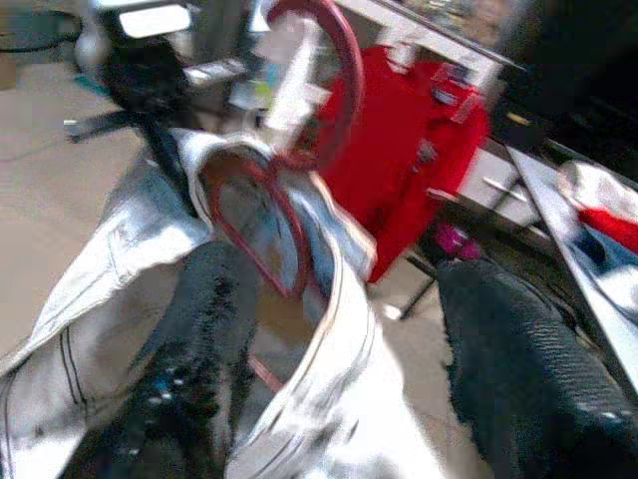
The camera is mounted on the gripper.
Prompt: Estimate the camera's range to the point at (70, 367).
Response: 24.7 cm.

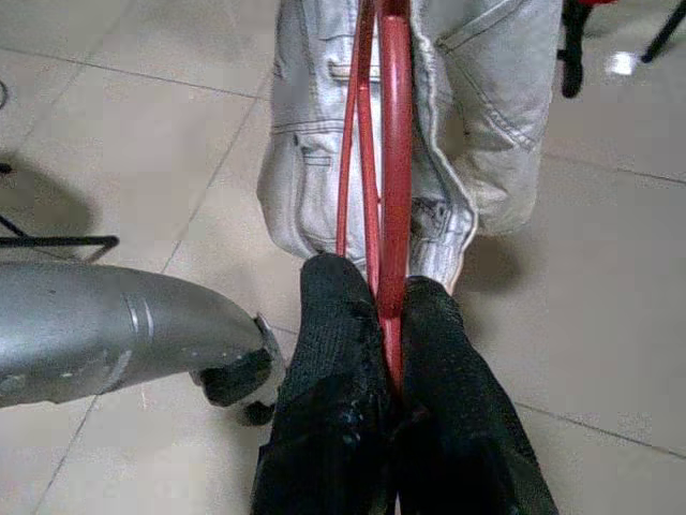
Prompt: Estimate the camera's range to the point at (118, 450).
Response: 79.0 cm.

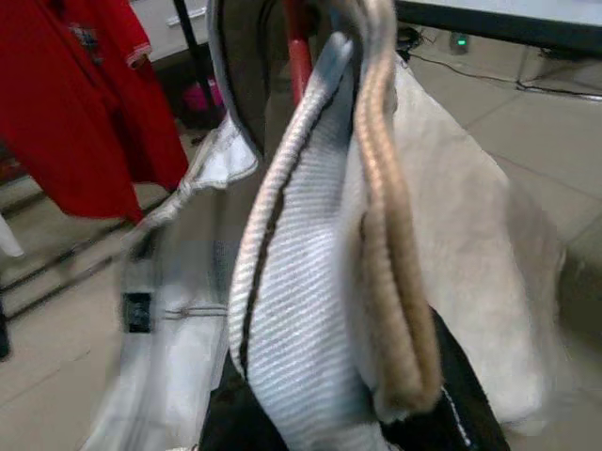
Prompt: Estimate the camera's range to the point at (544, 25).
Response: 28.0 cm.

